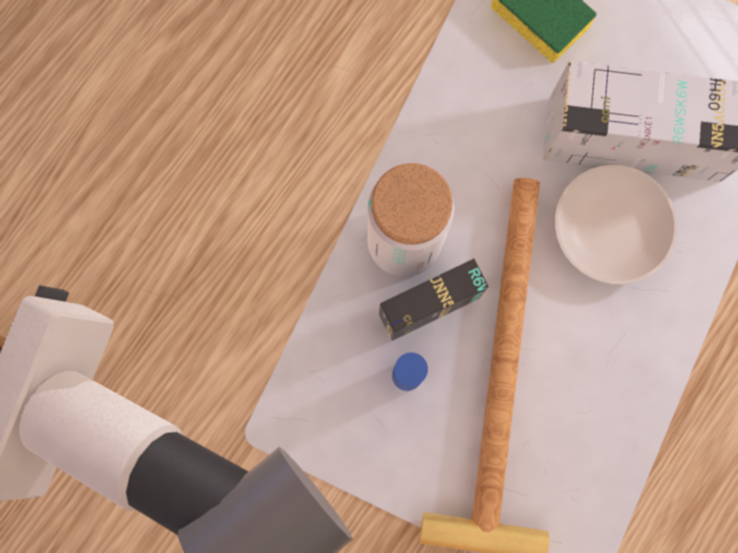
From where the picture was taken, the box at pixel [433, 300] is about 791 millimetres away.
The camera is separated from the bowl at pixel [616, 224] by 875 millimetres.
The distance from the box at pixel [433, 300] to the cylinder at pixel [410, 371] is 65 millimetres.
The Euclidean distance from the bowl at pixel [616, 224] to the hammer at pixel [498, 404] measures 207 millimetres.
